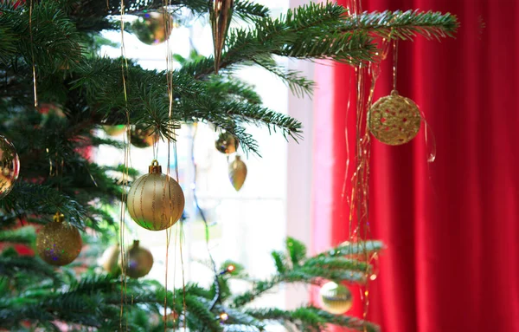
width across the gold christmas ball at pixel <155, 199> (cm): 5.9
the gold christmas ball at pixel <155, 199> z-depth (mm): 894
